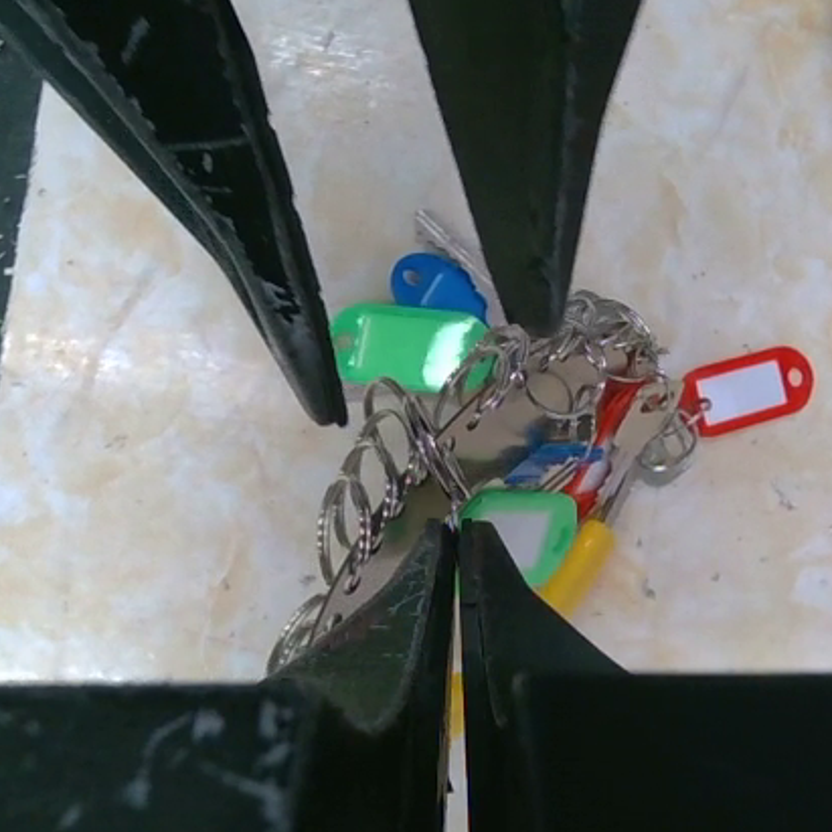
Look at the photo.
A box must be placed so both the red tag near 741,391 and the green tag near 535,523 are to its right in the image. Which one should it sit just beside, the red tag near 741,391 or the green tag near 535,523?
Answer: the green tag
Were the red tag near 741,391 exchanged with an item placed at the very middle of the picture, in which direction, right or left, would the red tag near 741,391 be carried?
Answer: left
